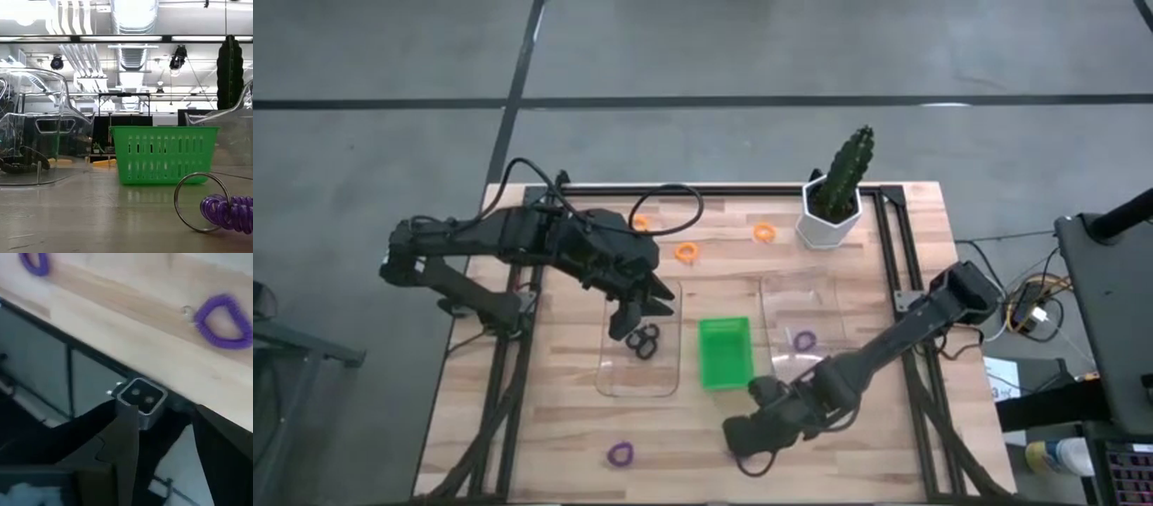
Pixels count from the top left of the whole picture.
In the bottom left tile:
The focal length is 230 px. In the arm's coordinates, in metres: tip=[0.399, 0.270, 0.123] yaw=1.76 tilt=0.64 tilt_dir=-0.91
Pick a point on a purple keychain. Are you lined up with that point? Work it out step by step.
Purple keychain: pixel (225, 321)
Going straight down, the gripper lands at: (243, 328)
Error right in the image ≈ -0.016 m
Error up in the image ≈ 0.002 m
Image right, in the arm's axes = (cos(yaw), sin(yaw)) = (cos(1.76), sin(1.76)) = (-0.188, 0.982)
Image up, in the arm's axes = (-sin(yaw), cos(yaw)) = (-0.982, -0.188)
Move = error right * image right + error up * image up = -0.016 * (-0.188, 0.982) + 0.002 * (-0.982, -0.188) = (0.001, -0.016) m
New position = tip + move = (0.399, 0.270) + (0.001, -0.016) = (0.400, 0.254) m
Length of the move = sqrt(0.001^2 + (-0.016)^2) = 0.016 m
Lined up (within 0.02 m)? 0.016 < 0.02, so yes
